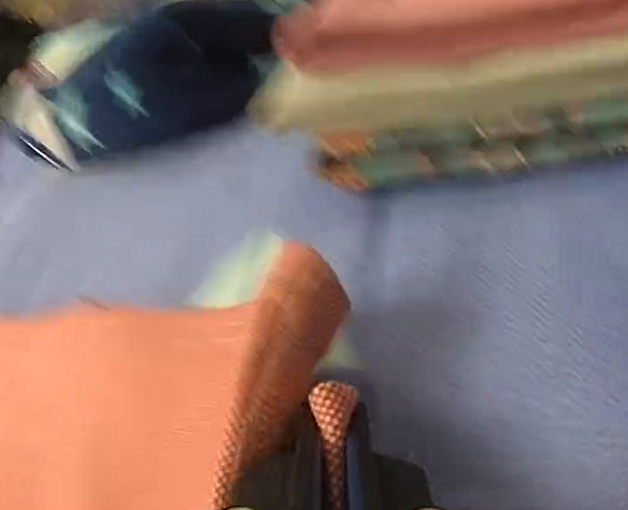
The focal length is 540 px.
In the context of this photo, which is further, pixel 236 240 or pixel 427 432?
pixel 236 240

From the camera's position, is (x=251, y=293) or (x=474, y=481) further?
(x=251, y=293)

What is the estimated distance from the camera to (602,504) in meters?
0.098

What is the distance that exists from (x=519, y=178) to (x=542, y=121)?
0.072 ft

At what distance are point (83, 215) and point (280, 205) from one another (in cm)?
16.4

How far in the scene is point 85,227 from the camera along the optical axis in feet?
0.999

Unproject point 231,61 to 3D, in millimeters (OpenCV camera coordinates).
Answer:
(-49, -114, 303)

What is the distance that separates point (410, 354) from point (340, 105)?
0.088m

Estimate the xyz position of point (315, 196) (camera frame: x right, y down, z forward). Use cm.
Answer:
(0.0, -2.3, 21.4)

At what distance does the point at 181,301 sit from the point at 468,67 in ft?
0.448

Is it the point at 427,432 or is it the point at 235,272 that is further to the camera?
the point at 235,272

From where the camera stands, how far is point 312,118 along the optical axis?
0.617 feet

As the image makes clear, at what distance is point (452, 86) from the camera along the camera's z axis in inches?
6.51

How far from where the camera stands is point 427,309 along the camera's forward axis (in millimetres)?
156

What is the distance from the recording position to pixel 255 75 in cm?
31.3

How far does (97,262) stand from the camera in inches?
10.52

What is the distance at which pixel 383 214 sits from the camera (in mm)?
190

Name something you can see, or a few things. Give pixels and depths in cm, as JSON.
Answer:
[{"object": "dark blue star-print garment", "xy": [170, 88], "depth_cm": 28.2}]
